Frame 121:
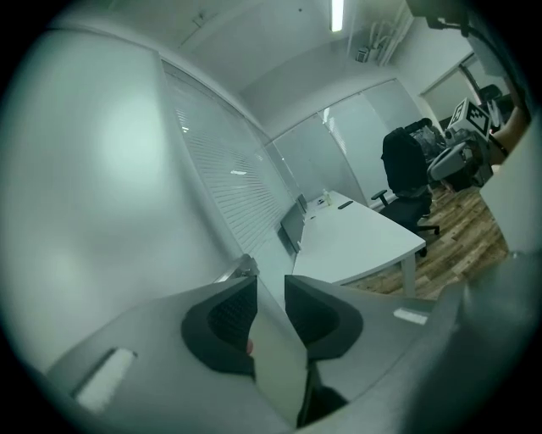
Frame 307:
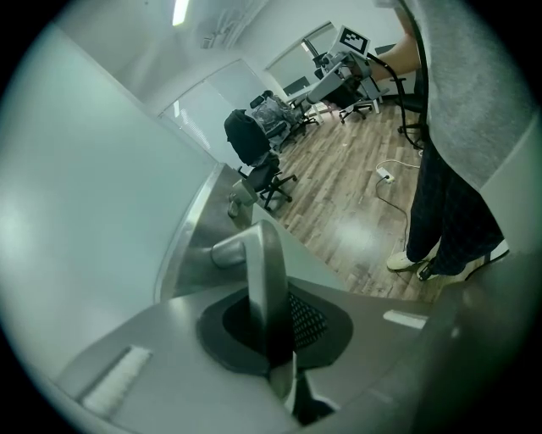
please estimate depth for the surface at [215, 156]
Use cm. 236.5
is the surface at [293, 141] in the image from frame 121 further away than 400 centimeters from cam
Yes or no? No.
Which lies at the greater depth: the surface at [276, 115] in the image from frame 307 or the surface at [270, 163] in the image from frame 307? surface at [276, 115] in the image from frame 307
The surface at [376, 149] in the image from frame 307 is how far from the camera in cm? 107.0
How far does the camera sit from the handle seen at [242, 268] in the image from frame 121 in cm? 27.8
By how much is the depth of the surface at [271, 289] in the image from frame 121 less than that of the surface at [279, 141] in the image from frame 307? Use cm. 205.2
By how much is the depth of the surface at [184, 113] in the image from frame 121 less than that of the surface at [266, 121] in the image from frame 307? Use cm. 193.6
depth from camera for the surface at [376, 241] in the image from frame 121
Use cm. 45.5
